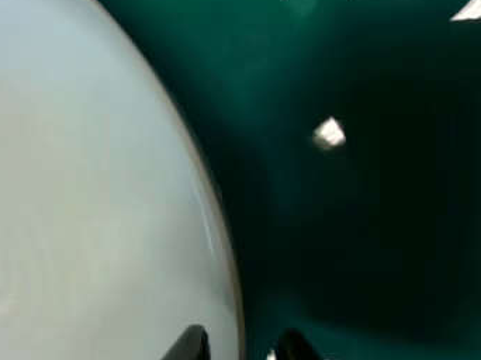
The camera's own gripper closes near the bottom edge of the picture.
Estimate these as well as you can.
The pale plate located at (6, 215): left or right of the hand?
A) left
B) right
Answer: A
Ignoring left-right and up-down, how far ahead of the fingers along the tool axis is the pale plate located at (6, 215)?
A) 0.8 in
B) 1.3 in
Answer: B
